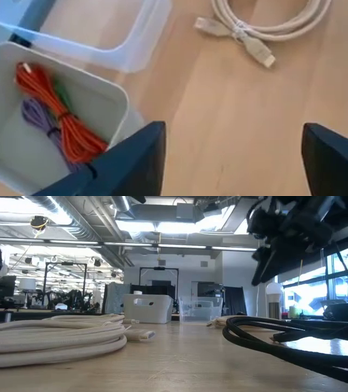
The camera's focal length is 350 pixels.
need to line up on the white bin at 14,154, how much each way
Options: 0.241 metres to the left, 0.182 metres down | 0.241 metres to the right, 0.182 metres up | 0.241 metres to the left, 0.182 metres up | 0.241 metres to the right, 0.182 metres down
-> 0.241 metres to the left, 0.182 metres down
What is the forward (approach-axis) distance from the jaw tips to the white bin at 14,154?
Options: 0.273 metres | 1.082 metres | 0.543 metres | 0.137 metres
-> 0.273 metres
